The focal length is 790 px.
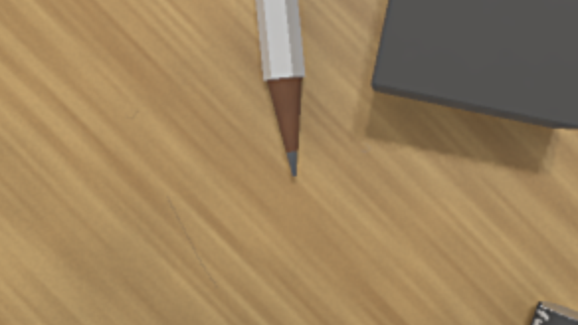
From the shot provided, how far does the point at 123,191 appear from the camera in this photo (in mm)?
198

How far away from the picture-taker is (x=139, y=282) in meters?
0.198

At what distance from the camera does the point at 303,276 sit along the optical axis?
193mm

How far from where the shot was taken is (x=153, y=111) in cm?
19.6
